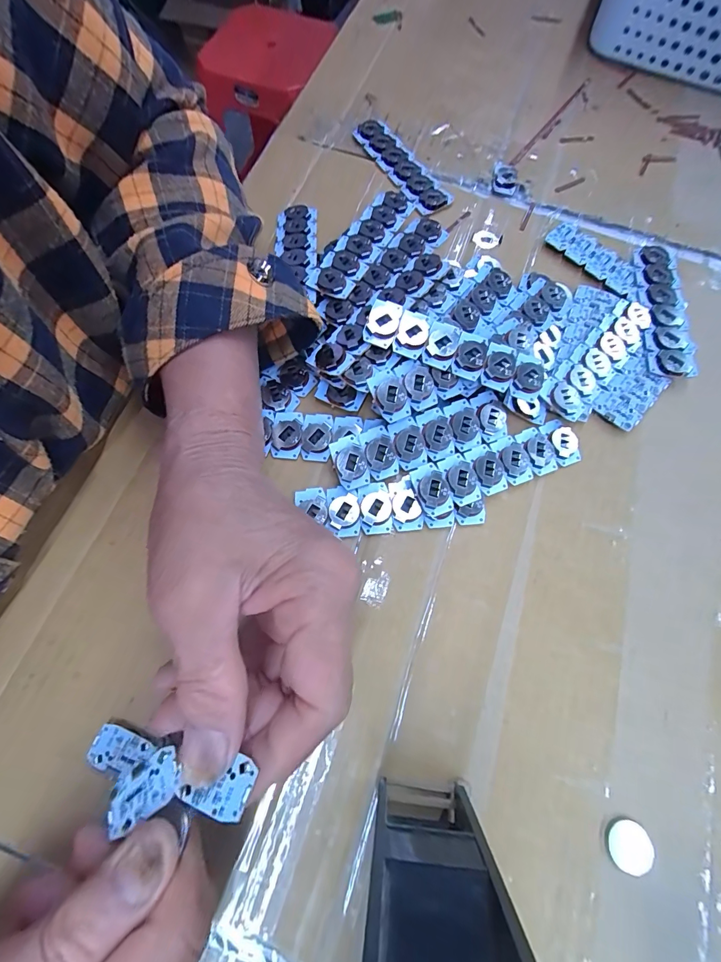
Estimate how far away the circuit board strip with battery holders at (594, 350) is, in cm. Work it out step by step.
Opposite edges: (613, 294), (569, 421)
Actual size ~ 8.7 cm
Size in pixels = sqrt((613 - 569)**2 + (421 - 294)**2) = 134 px
Focal length ~ 390 px
Depth = focal length * actual size / size in pixels = 390 * 8.7 / 134 = 25.3 cm
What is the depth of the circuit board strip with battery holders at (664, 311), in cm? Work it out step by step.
Opposite edges: (646, 245), (676, 377)
Actual size ~ 9.3 cm
Size in pixels = sqrt((676 - 646)**2 + (377 - 245)**2) = 135 px
Depth = focal length * actual size / size in pixels = 390 * 9.3 / 135 = 26.9 cm
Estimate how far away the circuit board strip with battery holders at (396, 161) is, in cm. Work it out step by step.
Opposite edges: (360, 123), (440, 209)
Actual size ~ 9.4 cm
Size in pixels = sqrt((440 - 360)**2 + (209 - 123)**2) = 117 px
Depth = focal length * actual size / size in pixels = 390 * 9.4 / 117 = 31.3 cm
